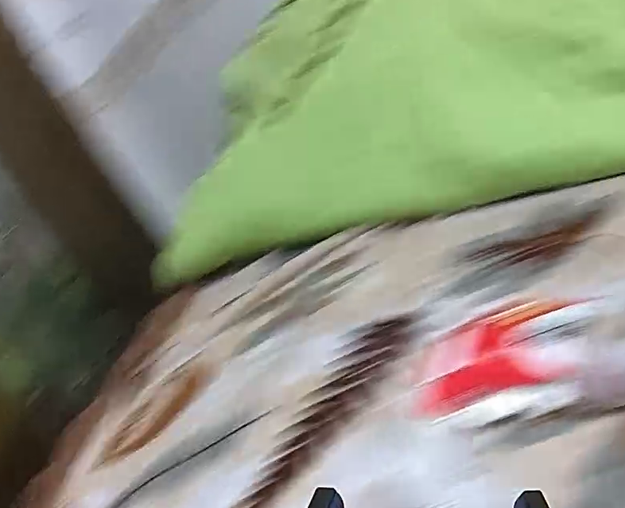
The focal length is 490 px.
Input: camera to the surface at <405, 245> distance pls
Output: 48.5 cm
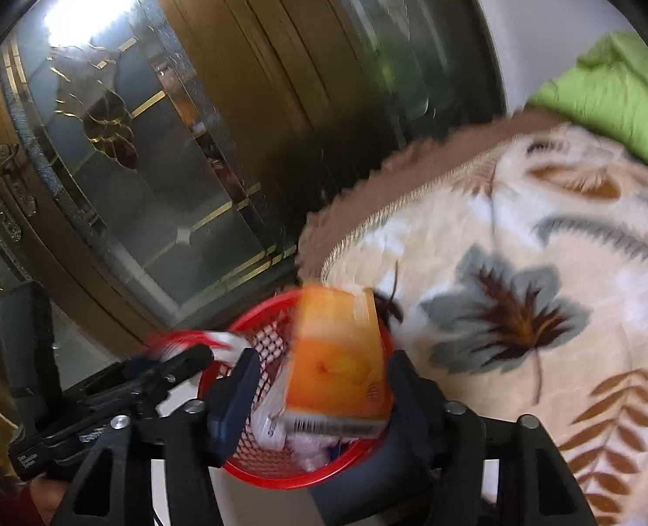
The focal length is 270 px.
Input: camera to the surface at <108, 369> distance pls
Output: 15.6 cm
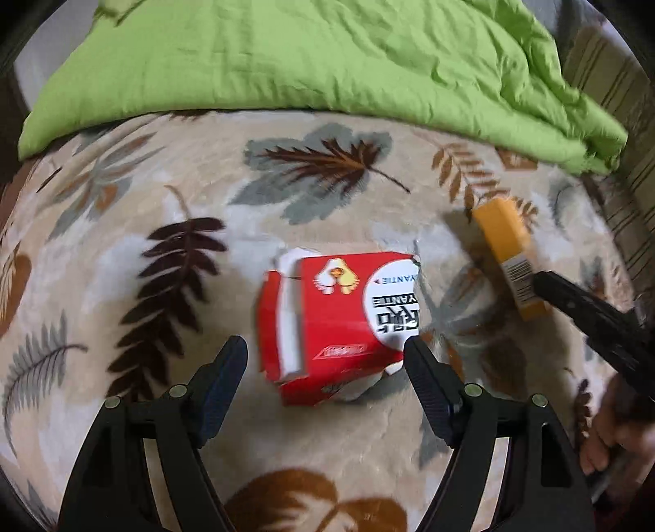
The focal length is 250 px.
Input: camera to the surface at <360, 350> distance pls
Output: 12.3 cm
